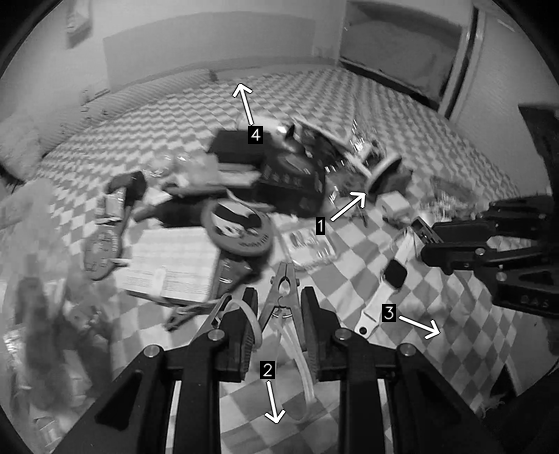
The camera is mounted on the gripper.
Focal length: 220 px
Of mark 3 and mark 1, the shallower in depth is mark 3.
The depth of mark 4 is 73.4 cm.
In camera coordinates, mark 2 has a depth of 16.3 cm.
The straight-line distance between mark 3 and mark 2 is 24.0 cm.
